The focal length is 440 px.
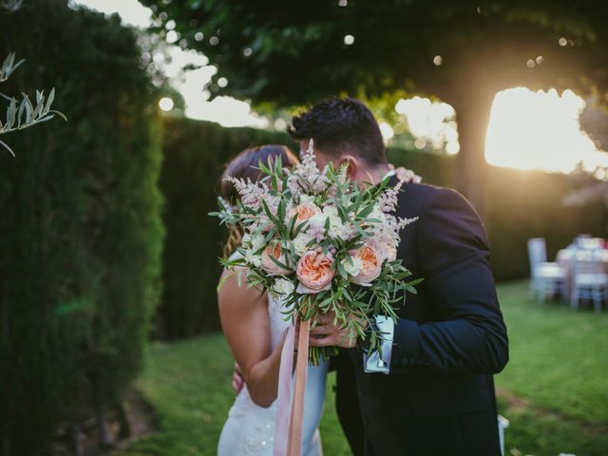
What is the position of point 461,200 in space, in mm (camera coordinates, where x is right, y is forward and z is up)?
(658, 1843, 113)

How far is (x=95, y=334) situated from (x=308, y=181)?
11.8 ft

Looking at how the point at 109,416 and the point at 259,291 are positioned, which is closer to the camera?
the point at 259,291

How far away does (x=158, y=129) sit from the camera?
5039 millimetres

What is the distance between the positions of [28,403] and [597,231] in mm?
20708

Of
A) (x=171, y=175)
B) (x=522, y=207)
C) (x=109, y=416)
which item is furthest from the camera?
(x=522, y=207)

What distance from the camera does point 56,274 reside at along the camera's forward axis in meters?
3.78

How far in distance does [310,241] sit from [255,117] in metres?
32.3

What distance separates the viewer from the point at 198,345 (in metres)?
7.76

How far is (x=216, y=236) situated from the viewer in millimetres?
8367

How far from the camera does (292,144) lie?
9.23 metres

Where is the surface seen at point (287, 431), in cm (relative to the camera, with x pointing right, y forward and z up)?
(-6, 160, -74)

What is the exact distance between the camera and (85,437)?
4.46 meters

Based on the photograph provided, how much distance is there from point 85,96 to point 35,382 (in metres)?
2.57

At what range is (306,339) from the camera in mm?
1543

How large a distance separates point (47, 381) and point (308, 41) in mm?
3687

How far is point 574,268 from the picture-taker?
10633 mm

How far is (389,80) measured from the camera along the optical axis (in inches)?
183

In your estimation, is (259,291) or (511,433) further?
(511,433)

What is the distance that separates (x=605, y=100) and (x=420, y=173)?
7.72 meters

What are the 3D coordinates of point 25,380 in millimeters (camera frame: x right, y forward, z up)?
(-2230, 3521, -1219)

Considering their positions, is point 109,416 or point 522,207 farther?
point 522,207

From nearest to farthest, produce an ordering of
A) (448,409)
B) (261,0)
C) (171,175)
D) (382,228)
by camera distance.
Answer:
(382,228) → (448,409) → (261,0) → (171,175)
